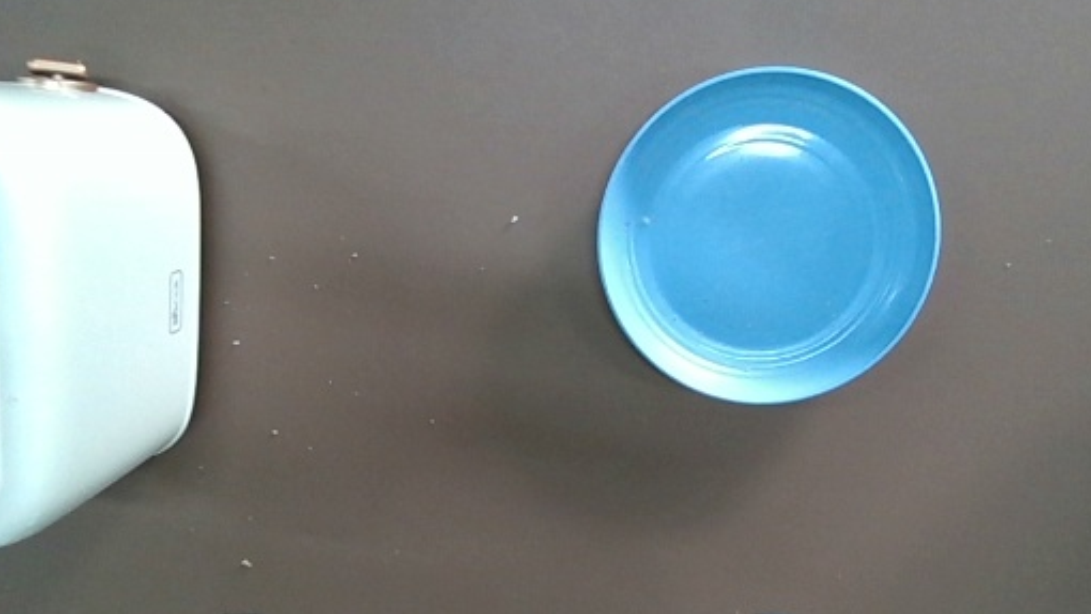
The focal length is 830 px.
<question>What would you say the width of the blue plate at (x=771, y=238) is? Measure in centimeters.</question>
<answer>20 centimeters</answer>
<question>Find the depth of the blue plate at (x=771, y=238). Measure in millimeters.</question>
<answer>502 millimeters</answer>
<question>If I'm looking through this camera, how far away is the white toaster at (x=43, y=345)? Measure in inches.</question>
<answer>15 inches</answer>
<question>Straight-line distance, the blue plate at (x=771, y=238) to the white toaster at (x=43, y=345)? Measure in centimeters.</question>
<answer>39 centimeters</answer>
